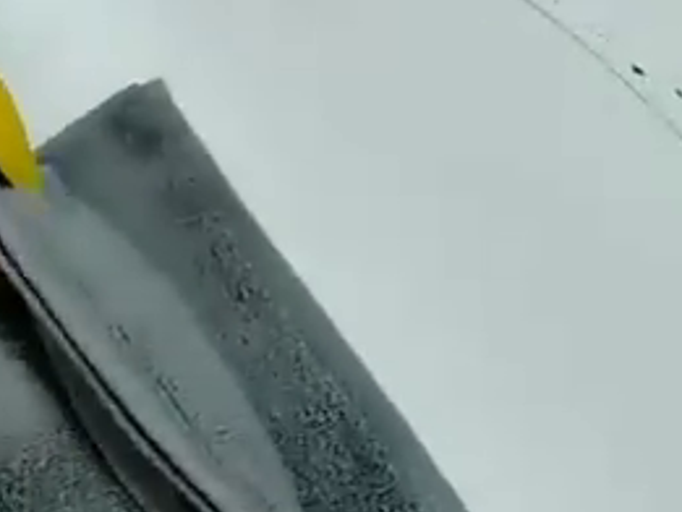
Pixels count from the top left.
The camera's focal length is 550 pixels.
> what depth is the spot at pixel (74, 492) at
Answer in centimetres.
The distance from the camera to the spot at pixel (74, 492) is 10.4 centimetres.
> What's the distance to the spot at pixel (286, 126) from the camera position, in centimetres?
From the viewpoint of this photo, the spot at pixel (286, 126) is 20.6 centimetres away.
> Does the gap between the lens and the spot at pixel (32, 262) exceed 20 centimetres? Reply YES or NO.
NO.
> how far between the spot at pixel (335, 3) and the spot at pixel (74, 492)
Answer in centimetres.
The segment joining the spot at pixel (335, 3) and the spot at pixel (74, 492) has a length of 24.7 centimetres.
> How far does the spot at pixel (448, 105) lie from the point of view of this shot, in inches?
The distance from the camera to the spot at pixel (448, 105) is 9.1 inches.
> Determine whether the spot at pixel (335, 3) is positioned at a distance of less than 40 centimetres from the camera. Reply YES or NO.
YES.
